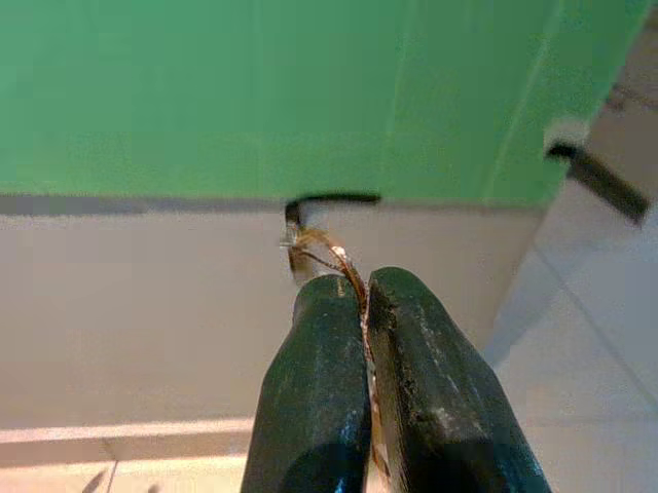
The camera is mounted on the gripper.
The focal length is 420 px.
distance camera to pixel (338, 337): 6.7 cm
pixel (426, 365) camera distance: 6.3 cm
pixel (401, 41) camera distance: 34.0 cm
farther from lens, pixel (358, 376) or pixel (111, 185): Pixel (111, 185)
